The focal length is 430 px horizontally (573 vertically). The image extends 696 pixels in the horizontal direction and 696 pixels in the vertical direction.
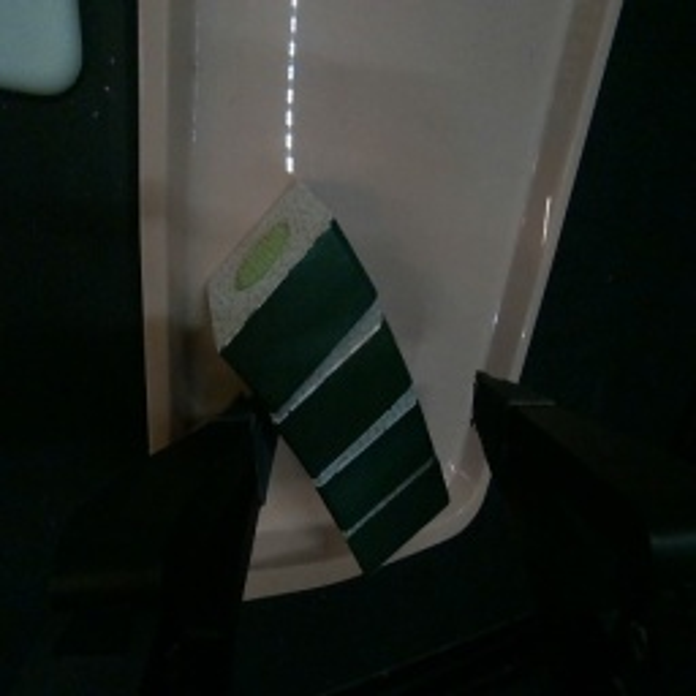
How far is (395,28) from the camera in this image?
131 millimetres

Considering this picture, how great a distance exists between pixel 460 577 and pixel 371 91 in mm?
216

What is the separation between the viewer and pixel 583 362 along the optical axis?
0.235 metres

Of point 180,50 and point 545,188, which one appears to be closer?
point 180,50

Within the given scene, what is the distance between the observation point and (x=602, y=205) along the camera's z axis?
19.8cm

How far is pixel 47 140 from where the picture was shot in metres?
0.109

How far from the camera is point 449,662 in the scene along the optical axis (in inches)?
11.13

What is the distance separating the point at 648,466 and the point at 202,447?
0.095 m

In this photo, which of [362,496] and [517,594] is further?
[517,594]

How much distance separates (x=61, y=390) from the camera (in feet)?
0.429

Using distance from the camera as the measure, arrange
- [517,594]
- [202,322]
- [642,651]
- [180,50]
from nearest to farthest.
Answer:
[642,651] → [180,50] → [202,322] → [517,594]

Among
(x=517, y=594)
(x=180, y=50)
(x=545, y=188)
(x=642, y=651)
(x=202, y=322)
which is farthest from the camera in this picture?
(x=517, y=594)

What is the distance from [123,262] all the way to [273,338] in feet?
0.166

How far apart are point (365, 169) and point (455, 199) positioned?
0.040 metres

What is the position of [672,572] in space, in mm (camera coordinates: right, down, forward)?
(54, 28, 70)

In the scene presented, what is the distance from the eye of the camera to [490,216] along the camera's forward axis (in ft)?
0.560

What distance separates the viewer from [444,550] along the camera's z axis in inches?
9.52

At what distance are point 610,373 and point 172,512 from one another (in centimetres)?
25.4

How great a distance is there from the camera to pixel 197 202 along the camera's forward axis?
125 millimetres

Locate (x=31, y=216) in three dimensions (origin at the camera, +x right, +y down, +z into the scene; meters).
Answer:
(-0.086, -0.027, 0.113)

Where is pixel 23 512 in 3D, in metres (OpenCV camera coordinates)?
(-0.108, 0.040, 0.139)

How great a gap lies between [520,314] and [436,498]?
0.075 meters

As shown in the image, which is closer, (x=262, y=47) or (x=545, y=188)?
(x=262, y=47)
